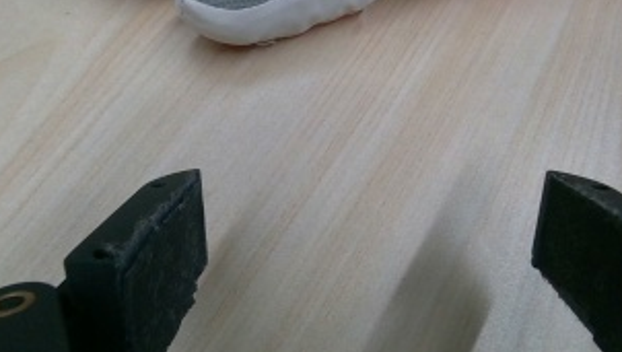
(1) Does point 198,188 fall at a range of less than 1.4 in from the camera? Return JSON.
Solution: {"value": false}
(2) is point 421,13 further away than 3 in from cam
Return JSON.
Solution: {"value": true}
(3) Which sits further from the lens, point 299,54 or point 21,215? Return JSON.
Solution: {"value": "point 299,54"}
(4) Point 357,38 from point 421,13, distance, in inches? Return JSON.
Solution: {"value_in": 1.0}
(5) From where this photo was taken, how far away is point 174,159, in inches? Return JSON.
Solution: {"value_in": 4.8}
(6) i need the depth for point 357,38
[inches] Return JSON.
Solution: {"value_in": 5.6}
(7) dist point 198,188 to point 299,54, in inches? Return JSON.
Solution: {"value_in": 2.6}
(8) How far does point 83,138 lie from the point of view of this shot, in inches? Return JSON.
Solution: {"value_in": 4.9}
